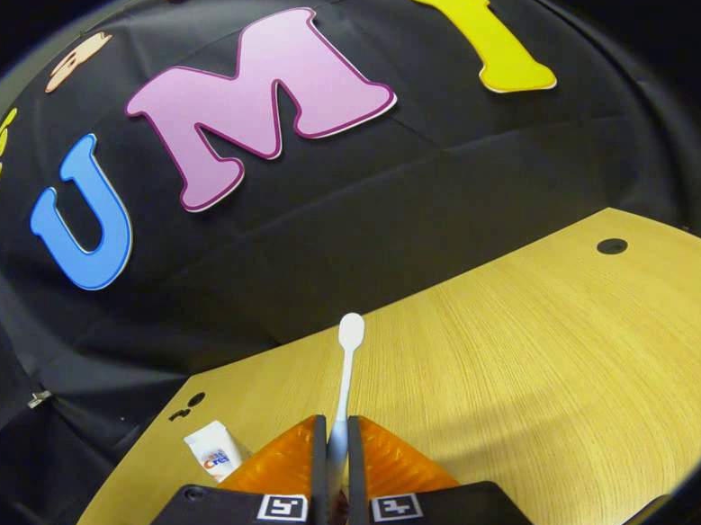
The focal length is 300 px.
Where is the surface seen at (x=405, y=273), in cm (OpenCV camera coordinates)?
(8.8, 1.9, 46.2)

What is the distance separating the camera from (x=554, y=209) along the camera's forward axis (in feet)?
1.33

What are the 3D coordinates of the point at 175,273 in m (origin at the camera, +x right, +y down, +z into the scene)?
(-0.308, 0.014, 0.447)

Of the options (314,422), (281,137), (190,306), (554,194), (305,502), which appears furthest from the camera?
(190,306)

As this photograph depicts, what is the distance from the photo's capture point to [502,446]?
15.5cm

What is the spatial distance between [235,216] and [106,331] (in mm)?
495

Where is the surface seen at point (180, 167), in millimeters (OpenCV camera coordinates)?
(-248, -170, 360)

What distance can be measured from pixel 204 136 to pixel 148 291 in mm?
348

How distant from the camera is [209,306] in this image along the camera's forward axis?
48.5cm

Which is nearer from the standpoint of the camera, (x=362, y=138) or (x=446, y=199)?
(x=362, y=138)

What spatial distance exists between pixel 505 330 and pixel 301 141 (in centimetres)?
36.8

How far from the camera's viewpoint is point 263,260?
0.44 m

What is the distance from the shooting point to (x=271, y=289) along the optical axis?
1.547 feet

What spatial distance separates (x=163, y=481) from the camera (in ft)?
0.79

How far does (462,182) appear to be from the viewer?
395 millimetres

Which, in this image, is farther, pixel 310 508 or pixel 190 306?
pixel 190 306

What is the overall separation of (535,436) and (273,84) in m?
0.52

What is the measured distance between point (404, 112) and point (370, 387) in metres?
0.41

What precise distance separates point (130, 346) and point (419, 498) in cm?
73.6

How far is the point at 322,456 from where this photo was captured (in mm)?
88

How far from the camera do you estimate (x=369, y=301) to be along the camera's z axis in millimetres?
486

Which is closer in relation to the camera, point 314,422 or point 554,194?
point 314,422

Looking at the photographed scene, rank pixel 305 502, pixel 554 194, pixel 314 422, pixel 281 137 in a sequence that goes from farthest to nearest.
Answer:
pixel 554 194 > pixel 281 137 > pixel 314 422 > pixel 305 502
